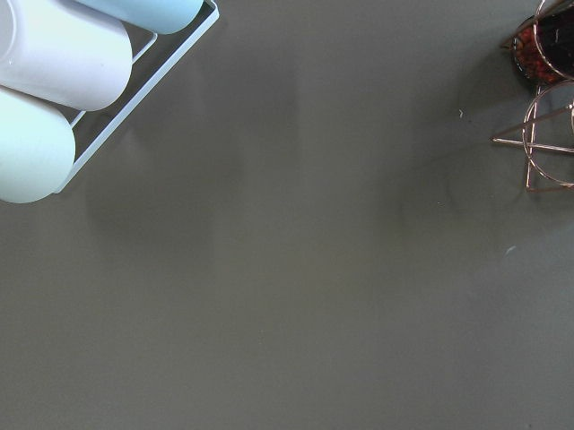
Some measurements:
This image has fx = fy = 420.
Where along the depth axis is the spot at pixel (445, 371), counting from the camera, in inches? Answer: Around 15.5 in.
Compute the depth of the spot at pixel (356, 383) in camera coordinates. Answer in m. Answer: Around 0.390 m.
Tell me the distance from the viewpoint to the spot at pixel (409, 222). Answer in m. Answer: Around 0.394 m.
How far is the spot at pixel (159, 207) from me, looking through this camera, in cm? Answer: Around 38.5 cm.
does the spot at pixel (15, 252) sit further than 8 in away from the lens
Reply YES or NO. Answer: YES.
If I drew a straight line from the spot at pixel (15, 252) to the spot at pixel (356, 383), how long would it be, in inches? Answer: Around 13.3 in.
